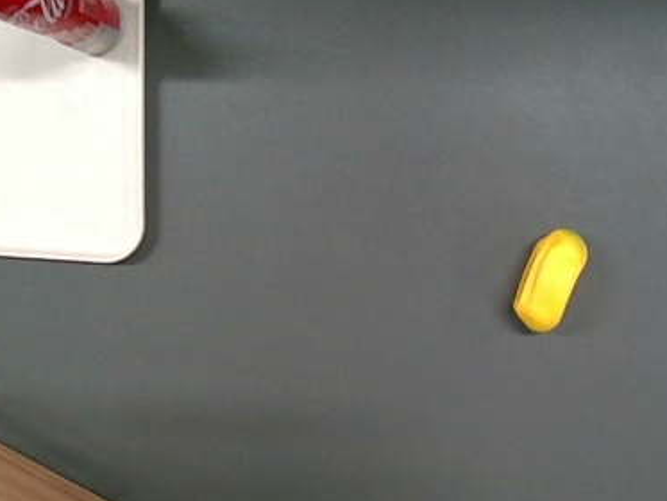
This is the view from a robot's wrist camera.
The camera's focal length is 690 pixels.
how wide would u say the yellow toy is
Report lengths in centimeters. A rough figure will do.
4 centimeters

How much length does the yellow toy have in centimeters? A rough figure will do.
8 centimeters

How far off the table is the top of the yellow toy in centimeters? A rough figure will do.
5 centimeters

